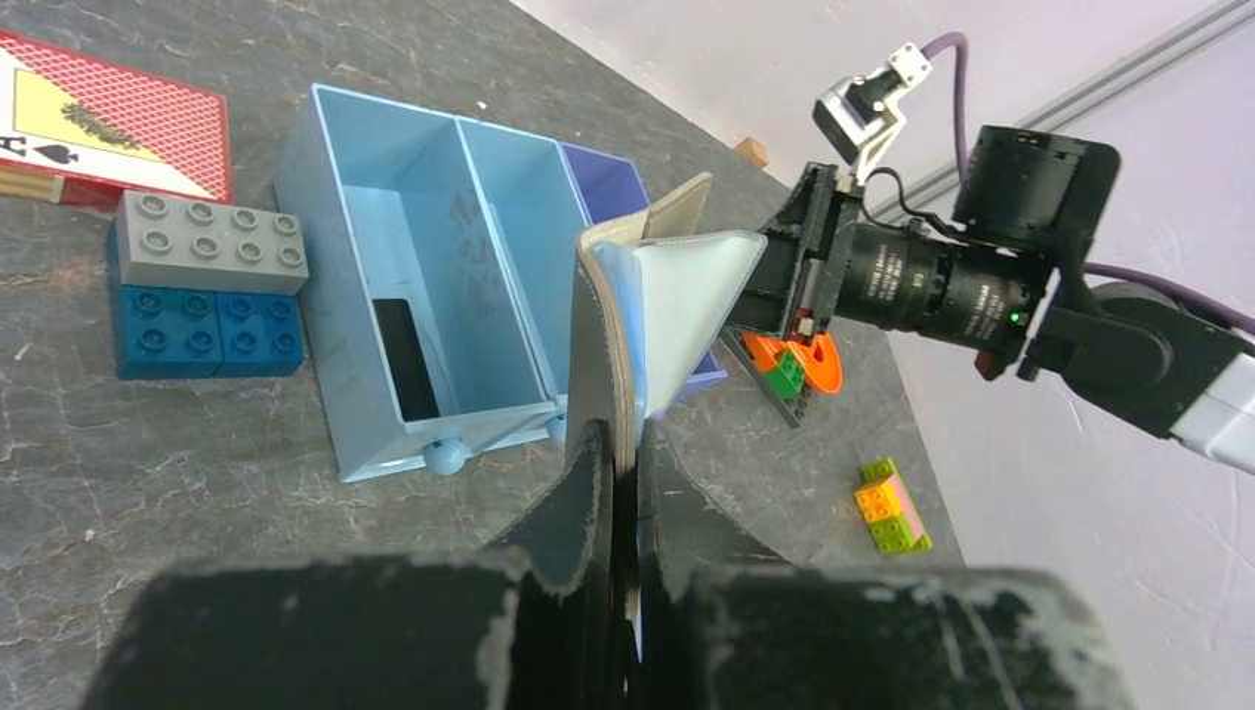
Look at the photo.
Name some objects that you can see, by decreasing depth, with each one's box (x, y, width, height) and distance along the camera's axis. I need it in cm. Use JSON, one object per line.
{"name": "yellow green toy brick", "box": [854, 479, 49, 45], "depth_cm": 61.3}
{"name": "green toy brick", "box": [869, 515, 54, 38], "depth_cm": 60.6}
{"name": "purple plastic bin", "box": [559, 143, 168, 258], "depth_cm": 45.2}
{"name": "black rectangular object", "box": [373, 299, 67, 123], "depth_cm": 32.9}
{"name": "light blue plastic bin", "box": [274, 84, 312, 398], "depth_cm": 32.6}
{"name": "blue toy brick", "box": [215, 291, 88, 88], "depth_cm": 27.3}
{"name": "red playing card box", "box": [0, 30, 232, 184], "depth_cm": 25.6}
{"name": "gray toy brick", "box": [117, 191, 191, 103], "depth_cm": 24.4}
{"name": "blue toy brick", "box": [111, 284, 111, 96], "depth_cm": 24.3}

